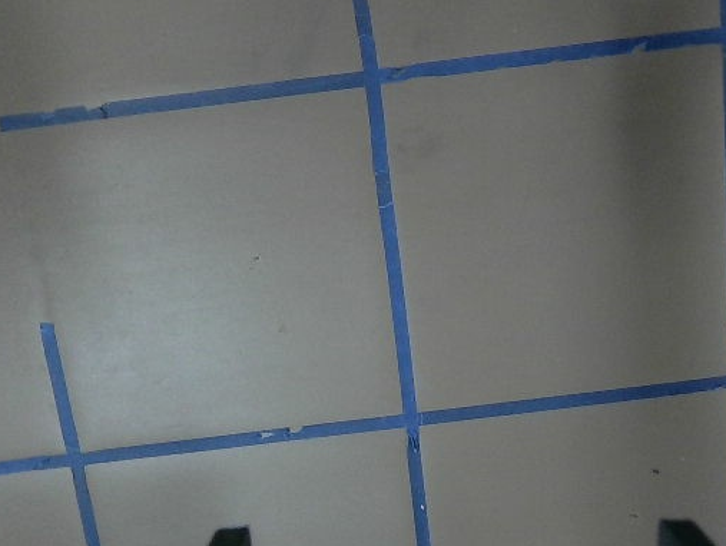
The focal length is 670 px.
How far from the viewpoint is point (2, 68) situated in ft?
1.49

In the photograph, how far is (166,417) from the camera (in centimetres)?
48.4

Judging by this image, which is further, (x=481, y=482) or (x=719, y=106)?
(x=481, y=482)

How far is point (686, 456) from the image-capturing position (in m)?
0.47

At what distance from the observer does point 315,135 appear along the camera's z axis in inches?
17.77

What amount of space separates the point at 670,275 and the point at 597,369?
0.08 metres

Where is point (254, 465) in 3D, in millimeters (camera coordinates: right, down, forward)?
(-79, 140, 487)

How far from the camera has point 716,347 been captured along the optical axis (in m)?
0.46

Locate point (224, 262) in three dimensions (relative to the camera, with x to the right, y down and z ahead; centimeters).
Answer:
(-9.6, -0.7, 46.6)

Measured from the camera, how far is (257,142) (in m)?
0.45

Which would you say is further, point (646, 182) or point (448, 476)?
point (448, 476)

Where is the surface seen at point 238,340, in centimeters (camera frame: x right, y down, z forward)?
(-8.8, 4.8, 47.4)

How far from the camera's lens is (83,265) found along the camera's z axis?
47.1cm

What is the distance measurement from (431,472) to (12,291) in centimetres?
32.2

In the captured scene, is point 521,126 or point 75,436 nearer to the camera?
point 521,126

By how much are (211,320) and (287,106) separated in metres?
0.16

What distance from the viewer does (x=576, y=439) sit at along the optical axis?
474 millimetres

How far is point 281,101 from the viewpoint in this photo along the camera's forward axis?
17.69 inches

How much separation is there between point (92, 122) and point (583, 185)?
0.33m

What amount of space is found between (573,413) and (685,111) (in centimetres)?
22.2

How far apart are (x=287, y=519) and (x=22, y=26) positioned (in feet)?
1.25
